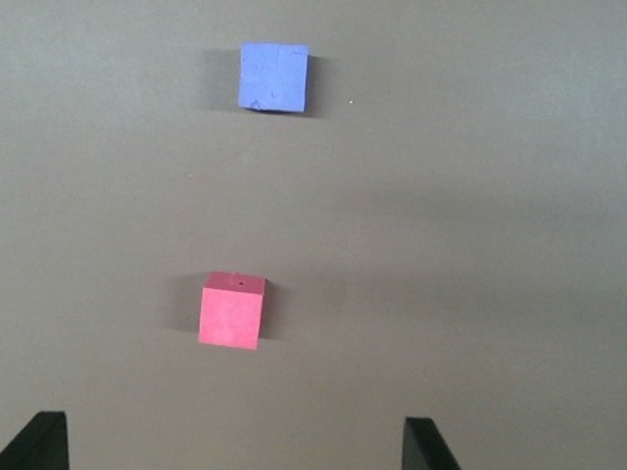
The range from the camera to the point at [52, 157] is 584 mm.
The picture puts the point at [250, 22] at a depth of 567 mm.
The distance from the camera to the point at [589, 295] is 640 mm.
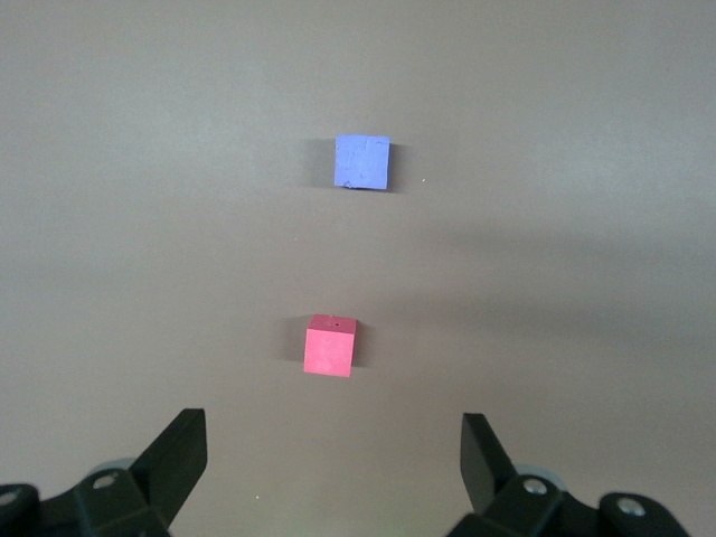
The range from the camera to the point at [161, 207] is 574 mm.
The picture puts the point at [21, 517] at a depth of 96 mm.
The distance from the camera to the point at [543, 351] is 603 mm.
